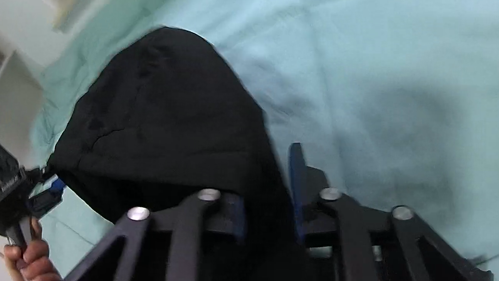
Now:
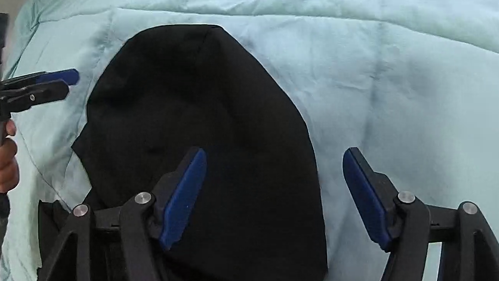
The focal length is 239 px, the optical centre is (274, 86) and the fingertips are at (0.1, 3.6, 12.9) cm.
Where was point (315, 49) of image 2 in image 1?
[270, 50]
